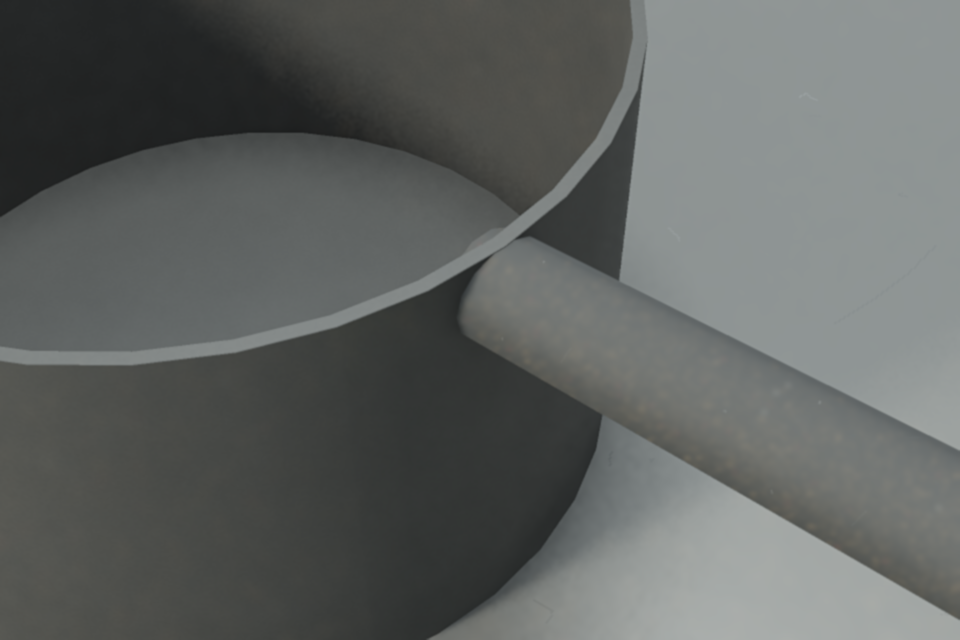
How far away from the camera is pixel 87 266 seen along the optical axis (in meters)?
0.429

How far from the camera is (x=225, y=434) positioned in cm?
27.2

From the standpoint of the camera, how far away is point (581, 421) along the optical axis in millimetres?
353

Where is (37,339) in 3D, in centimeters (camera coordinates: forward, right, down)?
(41.0, -11.8, 0.5)

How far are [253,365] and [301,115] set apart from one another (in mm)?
215

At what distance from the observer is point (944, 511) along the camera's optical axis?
213mm

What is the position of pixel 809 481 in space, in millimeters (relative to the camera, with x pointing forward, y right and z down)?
(226, 49, 24)

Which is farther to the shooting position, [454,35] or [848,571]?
[454,35]

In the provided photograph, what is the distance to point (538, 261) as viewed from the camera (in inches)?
10.58

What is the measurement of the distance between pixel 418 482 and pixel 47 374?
0.080 m

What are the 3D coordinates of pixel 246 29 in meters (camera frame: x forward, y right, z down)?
(0.441, -0.067, -0.084)

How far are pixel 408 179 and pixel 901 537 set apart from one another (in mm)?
260

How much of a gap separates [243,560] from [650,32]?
27.1cm

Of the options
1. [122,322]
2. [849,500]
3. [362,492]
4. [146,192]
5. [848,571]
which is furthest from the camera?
[146,192]

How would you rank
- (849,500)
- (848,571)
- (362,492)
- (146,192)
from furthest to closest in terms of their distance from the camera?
(146,192) → (848,571) → (362,492) → (849,500)

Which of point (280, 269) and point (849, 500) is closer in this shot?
point (849, 500)

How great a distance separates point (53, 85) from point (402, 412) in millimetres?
199

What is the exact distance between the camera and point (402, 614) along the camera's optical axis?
33.7 cm

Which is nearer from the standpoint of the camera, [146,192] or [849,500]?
[849,500]

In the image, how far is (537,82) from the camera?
1.321 feet

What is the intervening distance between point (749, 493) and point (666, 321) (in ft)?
0.105

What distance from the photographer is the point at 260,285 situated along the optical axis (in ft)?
1.388

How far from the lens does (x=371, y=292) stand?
0.421 meters
